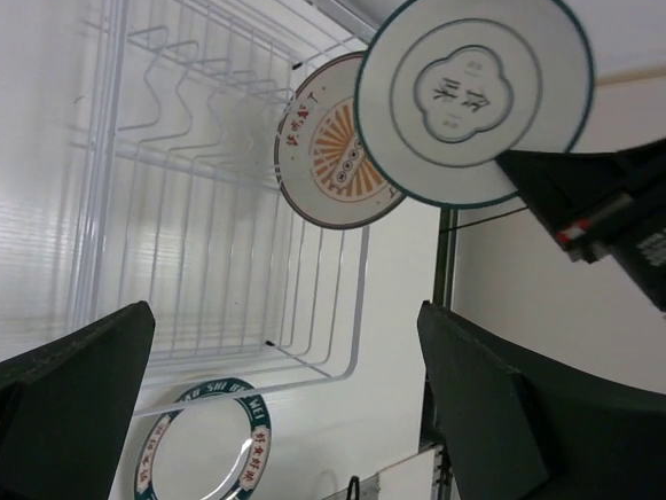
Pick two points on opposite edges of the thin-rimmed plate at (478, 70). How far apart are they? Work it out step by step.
Real size ≈ 15.8 cm
Opposite edges: (404, 3), (523, 149)
Size in the image = √((523 - 404)² + (149 - 3)²) = 188 px
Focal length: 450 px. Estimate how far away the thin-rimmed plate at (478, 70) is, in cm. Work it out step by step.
Distance = focal length × real size / size in the image = 450 × 15.8 / 188 = 37.8 cm
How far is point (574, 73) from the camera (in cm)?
33.2
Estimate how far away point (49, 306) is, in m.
0.385
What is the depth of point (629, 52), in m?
0.782
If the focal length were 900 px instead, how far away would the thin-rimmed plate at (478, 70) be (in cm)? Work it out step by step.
Distance = focal length × real size / size in the image = 900 × 15.8 / 188 = 75.6 cm
